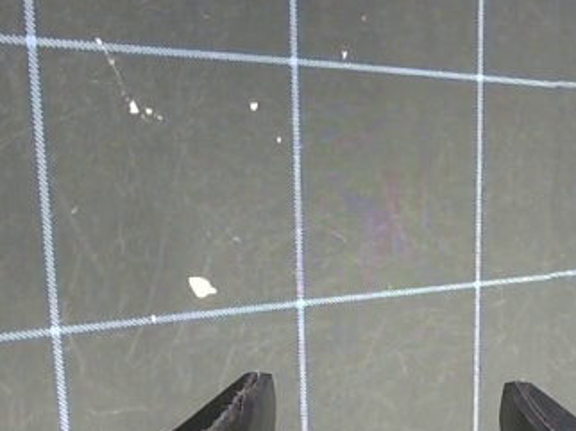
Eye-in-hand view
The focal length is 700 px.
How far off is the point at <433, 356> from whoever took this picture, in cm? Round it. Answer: 36
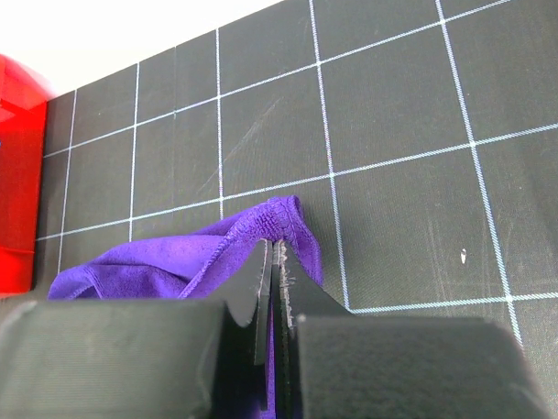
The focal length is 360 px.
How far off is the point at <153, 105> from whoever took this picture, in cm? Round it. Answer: 40
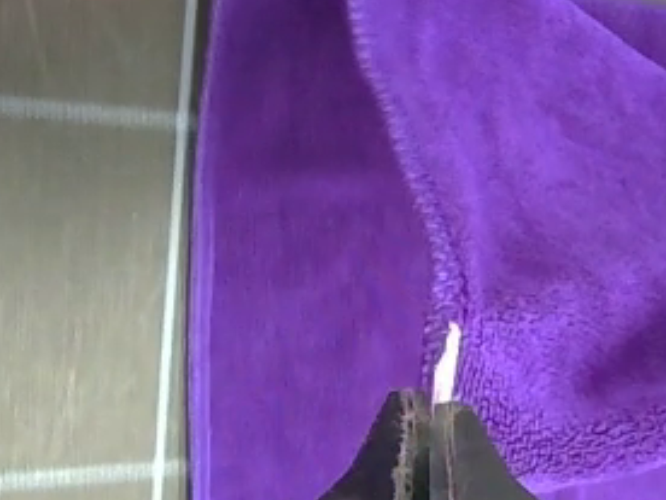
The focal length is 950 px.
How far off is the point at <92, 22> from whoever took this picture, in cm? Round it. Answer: 27
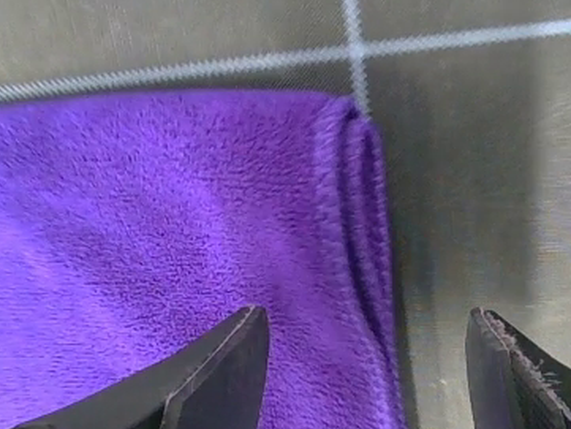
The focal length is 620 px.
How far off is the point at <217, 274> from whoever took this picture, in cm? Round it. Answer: 16
